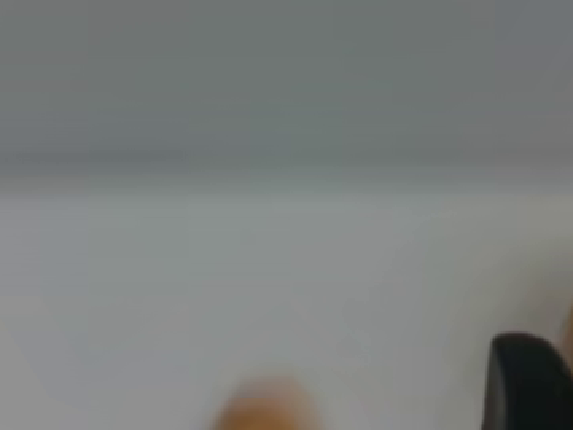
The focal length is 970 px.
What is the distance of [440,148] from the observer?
0.636 m

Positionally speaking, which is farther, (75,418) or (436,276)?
(436,276)

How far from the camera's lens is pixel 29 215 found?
60.3 cm

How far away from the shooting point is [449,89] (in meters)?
0.602

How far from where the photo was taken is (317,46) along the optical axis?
57.0 cm

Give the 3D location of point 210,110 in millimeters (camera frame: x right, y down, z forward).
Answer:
(-47, -64, 598)

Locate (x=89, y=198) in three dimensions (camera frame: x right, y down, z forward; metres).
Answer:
(-0.125, -0.011, 0.621)

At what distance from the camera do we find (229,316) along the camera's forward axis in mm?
559

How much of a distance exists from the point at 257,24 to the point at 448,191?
189 millimetres

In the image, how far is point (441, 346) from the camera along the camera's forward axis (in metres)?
0.555

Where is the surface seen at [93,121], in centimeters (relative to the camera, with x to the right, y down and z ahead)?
(-11.8, -5.7, 59.6)

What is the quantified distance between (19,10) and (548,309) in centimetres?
35.1

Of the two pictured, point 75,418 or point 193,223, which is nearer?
point 75,418

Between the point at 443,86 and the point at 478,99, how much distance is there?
1.04 inches

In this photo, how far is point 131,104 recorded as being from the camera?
590 millimetres

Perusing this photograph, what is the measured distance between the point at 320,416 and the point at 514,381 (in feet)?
1.348

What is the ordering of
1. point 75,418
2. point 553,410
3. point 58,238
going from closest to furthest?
point 553,410 → point 75,418 → point 58,238

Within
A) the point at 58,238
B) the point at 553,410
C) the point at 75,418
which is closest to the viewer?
the point at 553,410

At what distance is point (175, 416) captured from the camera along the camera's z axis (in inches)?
19.90

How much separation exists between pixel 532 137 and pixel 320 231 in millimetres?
153

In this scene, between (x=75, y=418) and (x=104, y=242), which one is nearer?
(x=75, y=418)

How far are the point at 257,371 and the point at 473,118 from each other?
0.219 metres

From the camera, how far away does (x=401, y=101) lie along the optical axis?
605mm
